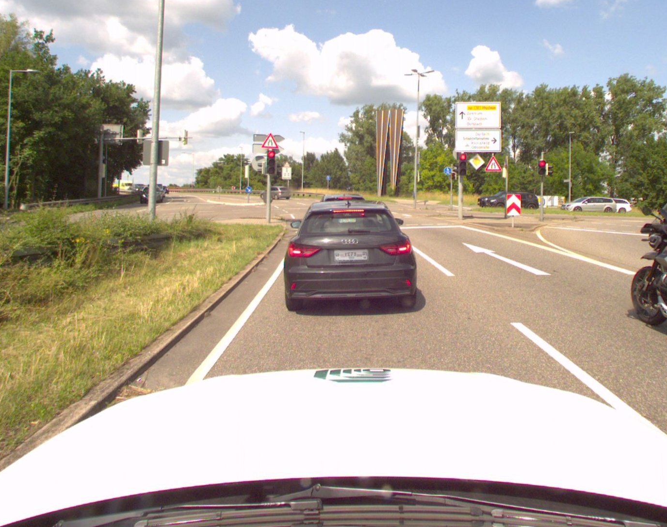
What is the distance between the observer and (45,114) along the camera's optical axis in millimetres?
30956

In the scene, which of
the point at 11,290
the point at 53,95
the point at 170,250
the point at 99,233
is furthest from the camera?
the point at 53,95

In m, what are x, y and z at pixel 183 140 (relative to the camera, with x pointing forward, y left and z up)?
(38.38, 12.42, 10.14)

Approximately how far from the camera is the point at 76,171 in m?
42.4

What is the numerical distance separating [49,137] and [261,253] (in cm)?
2767

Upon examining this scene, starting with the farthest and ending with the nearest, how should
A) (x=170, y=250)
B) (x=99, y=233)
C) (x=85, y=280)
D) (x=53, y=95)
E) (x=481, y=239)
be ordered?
(x=53, y=95)
(x=481, y=239)
(x=170, y=250)
(x=99, y=233)
(x=85, y=280)

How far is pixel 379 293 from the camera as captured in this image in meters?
5.91

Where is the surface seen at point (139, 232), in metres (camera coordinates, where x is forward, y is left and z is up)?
(9.29, 3.75, 0.62)

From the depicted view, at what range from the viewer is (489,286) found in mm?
7443

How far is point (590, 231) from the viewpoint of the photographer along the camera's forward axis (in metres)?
17.8

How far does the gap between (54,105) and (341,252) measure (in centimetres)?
3332

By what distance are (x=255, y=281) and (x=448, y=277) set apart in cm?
338

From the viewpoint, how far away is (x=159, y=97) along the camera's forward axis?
424 inches

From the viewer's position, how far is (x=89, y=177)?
4654cm

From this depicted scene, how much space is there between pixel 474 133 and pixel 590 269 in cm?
1518

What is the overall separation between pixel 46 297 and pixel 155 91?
659 cm

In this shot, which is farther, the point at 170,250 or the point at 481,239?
the point at 481,239

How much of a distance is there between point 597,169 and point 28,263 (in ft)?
287

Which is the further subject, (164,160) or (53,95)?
(53,95)

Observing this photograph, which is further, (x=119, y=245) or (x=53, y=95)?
(x=53, y=95)

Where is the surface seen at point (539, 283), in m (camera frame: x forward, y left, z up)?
(7.66, -3.35, -0.30)

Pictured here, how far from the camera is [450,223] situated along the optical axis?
20.3m

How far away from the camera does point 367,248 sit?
5.92m
